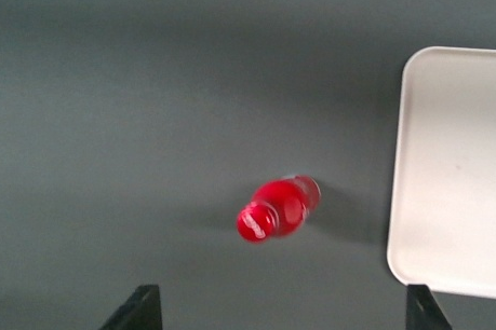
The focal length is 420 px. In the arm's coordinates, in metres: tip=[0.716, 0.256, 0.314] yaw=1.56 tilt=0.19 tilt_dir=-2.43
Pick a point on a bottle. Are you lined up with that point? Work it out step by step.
Bottle: pixel (277, 208)
Spot straight below the gripper: (334, 199)
Error right in the picture ≈ -0.035 m
Error up in the picture ≈ 0.010 m (measured parallel to the ground, though from here the point appears below the landing spot)
Picture right, in the arm's axes = (cos(yaw), sin(yaw)) = (cos(1.56), sin(1.56)) = (0.011, 1.000)
Picture up, in the arm's axes = (-sin(yaw), cos(yaw)) = (-1.000, 0.011)
Move = error right × picture right + error up × picture up = -0.035 × (0.011, 1.000) + 0.010 × (-1.000, 0.011) = (-0.010, -0.035) m
New position = tip + move = (0.716, 0.256) + (-0.010, -0.035) = (0.706, 0.221) m
Length of the move = √((-0.010)² + (-0.035)²) = 0.036 m
Lined up (within 0.02 m)? 0.036 ≥ 0.02, so no
